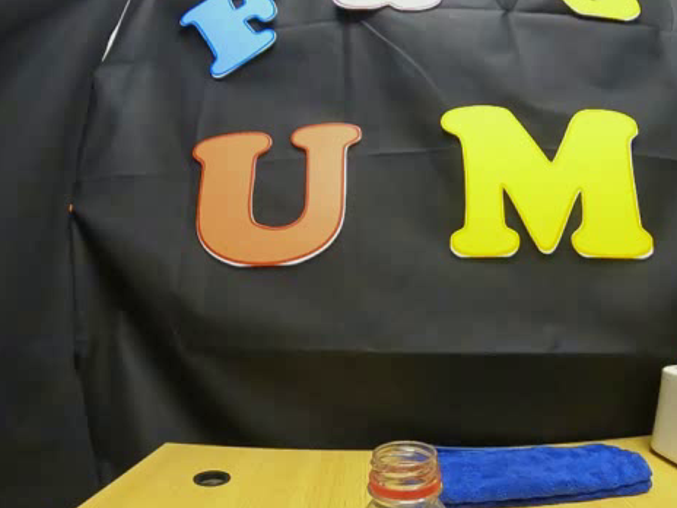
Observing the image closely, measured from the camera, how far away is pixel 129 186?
797 millimetres

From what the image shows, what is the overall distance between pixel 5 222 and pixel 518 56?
0.948 metres

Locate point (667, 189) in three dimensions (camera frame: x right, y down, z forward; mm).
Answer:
(564, -167, 668)

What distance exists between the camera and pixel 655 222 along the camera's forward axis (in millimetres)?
664

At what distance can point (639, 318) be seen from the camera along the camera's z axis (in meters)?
0.644

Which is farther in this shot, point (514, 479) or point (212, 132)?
point (212, 132)

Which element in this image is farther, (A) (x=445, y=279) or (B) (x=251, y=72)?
(B) (x=251, y=72)

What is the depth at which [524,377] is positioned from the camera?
26.32 inches

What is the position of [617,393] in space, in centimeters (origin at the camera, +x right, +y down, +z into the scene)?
(47.2, 23.7, 64.7)

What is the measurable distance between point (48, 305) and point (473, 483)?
743 mm

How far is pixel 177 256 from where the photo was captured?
761 mm

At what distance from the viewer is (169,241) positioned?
2.521 ft

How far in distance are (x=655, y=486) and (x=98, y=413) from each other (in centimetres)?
90.2

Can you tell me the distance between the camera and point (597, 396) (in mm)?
651

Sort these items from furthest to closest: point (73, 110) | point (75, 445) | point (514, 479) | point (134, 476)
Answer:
point (73, 110), point (75, 445), point (134, 476), point (514, 479)

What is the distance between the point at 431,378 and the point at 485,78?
600 mm

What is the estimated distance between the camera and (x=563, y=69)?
0.732m

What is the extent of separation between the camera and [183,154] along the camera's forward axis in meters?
0.813

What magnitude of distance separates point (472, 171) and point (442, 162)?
2.06 inches

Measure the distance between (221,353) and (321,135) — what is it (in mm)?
453

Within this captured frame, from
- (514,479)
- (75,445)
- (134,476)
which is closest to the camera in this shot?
(514,479)

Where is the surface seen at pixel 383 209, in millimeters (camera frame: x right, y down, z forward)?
(71, -84, 751)
